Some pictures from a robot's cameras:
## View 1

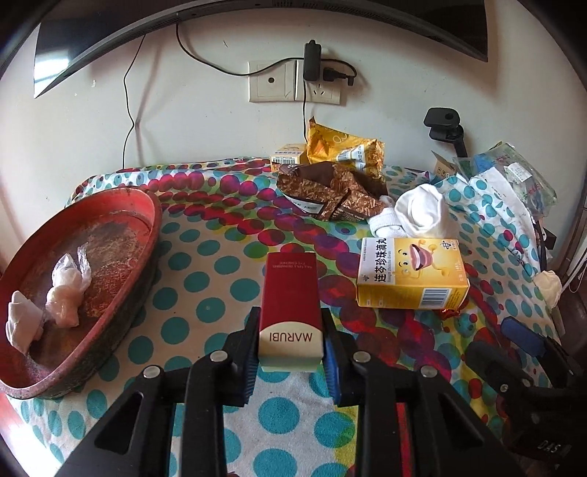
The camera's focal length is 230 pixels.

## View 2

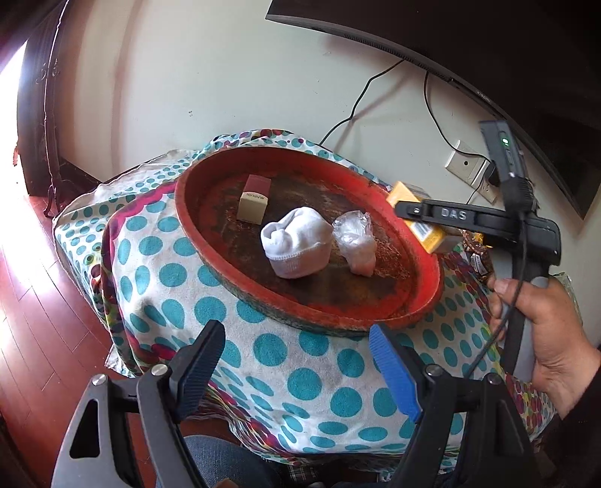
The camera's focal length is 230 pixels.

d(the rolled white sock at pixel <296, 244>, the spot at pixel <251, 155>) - 8 inches.
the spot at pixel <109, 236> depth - 7 inches.
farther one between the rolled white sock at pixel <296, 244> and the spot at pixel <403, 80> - The spot at pixel <403, 80>.
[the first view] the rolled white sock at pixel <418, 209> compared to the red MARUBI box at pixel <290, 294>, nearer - The red MARUBI box.
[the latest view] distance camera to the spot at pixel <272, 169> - 14 inches.
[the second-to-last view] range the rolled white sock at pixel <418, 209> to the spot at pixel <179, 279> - 9 inches.
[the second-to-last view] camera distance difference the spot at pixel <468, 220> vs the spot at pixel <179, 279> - 4 inches.
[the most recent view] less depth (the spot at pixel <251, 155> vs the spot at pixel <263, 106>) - The spot at pixel <251, 155>.
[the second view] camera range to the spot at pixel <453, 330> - 9 inches.
